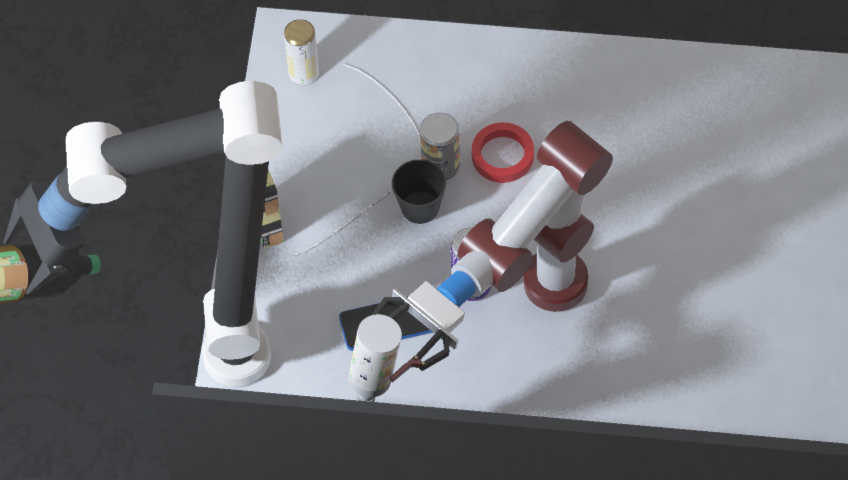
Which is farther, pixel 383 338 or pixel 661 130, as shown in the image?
pixel 661 130

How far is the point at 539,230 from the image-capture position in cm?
511.0

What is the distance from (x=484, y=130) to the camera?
18.081ft

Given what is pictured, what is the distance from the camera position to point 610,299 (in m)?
5.370

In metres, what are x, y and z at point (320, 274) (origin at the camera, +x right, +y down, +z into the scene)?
(-0.173, 0.058, 5.408)

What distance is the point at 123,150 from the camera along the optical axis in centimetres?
475.7

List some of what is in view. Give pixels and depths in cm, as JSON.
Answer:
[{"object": "cup", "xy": [419, 190], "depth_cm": 547.6}, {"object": "bottle", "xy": [26, 268], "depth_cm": 497.4}]

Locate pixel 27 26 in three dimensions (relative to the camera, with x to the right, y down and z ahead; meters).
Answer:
(-0.802, -0.432, 6.546)

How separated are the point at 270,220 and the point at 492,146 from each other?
424 millimetres

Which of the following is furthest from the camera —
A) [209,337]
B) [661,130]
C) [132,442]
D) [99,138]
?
[132,442]

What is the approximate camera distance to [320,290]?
539.3cm

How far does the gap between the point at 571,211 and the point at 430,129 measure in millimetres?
369

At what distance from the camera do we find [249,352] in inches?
205.72

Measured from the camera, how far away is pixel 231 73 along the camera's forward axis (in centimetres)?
647.7

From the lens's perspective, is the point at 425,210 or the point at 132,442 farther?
the point at 132,442

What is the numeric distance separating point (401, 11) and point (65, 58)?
2.241ft

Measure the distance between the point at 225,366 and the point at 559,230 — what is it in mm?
596

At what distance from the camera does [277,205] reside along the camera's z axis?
209.90 inches
